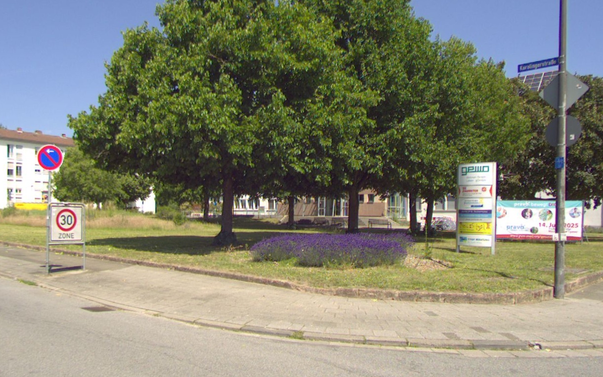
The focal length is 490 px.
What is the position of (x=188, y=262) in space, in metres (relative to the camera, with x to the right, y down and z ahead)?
(-2.77, 1.73, 11.67)

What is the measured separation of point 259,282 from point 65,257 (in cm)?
800

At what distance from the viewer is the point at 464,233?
57.6 feet

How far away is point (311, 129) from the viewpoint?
15769 mm

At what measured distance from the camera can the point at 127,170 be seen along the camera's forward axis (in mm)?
17026

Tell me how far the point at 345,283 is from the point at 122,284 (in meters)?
4.51

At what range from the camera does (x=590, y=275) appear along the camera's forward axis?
1164 cm

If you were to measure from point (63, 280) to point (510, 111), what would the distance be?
2358cm

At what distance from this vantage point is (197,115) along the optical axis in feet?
40.6

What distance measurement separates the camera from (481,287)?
8.98m

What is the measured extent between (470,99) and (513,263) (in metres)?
14.1

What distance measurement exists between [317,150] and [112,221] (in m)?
21.4

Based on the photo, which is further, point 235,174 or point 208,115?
point 235,174

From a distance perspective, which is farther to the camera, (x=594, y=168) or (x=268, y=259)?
(x=594, y=168)

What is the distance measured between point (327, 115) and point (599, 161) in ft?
70.3

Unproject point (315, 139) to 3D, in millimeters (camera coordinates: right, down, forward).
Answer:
(369, -1416, 15155)

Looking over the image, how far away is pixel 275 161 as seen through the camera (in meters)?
14.5

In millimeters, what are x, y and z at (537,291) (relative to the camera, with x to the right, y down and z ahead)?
(4098, 1755, 9131)

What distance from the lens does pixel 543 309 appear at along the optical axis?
8.44 m

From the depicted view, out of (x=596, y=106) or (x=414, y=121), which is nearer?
(x=414, y=121)

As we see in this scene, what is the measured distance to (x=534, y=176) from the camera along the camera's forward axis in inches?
1193

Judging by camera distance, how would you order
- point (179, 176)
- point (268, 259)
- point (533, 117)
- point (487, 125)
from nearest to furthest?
point (268, 259)
point (179, 176)
point (487, 125)
point (533, 117)

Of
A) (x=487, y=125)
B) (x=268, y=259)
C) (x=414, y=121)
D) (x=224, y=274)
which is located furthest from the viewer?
(x=487, y=125)
